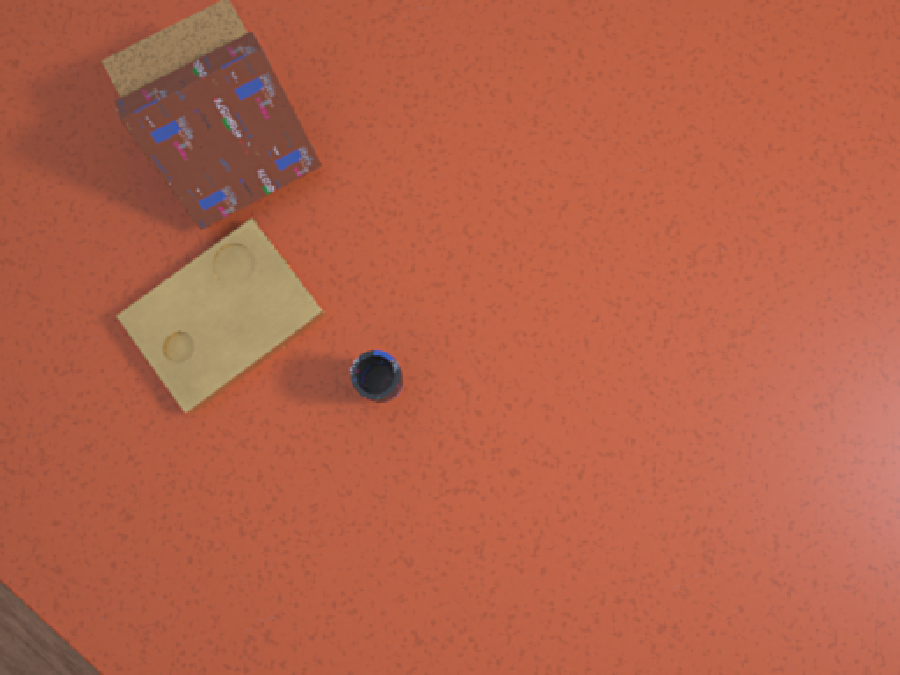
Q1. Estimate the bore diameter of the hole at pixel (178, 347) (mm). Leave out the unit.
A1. 24

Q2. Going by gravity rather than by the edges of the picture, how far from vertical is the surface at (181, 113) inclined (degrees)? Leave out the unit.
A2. 32

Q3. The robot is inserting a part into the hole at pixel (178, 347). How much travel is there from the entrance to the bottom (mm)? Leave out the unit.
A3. 7

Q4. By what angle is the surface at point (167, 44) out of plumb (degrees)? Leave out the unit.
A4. 90

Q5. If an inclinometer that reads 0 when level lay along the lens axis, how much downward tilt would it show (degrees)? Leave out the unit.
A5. 81

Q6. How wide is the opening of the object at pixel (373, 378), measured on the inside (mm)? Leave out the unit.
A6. 28

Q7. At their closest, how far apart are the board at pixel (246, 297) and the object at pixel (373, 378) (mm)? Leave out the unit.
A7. 52

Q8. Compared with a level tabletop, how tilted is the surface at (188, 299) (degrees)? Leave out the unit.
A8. 0

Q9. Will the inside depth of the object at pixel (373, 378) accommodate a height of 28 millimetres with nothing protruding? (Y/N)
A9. Y

